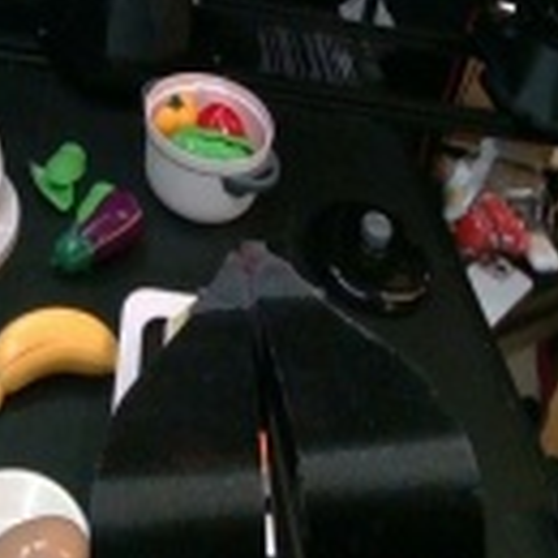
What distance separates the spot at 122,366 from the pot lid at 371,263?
As the crow flies, the spot at 122,366 to the pot lid at 371,263 is 226 mm.
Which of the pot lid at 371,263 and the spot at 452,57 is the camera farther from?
Ranking the pot lid at 371,263 and the spot at 452,57 by depth, the farther comes out as the spot at 452,57.
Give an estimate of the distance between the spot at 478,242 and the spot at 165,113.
Going straight from the spot at 478,242 to the spot at 165,113 covers 487 mm.
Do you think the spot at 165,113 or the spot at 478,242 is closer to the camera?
Comparing the spot at 165,113 with the spot at 478,242, the nearer to the camera is the spot at 165,113.
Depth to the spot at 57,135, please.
The spot at 57,135 has a depth from the camera of 609 mm.
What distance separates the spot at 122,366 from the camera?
The camera sees the spot at 122,366 at a depth of 452 mm.
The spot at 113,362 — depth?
Judging by eye, the spot at 113,362 is 450 mm from the camera.
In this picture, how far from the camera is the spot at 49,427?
The spot at 49,427 sits 429 mm from the camera.
